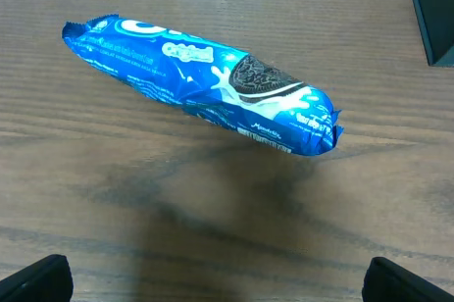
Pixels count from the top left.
Q: Is the blue Oreo packet @ (204, 81)'s width under 0.03m?
1. Yes
2. No
A: 2. No
Q: how long is the blue Oreo packet @ (204, 81) actually, not in the image
1. 0.337m
2. 0.184m
A: 2. 0.184m
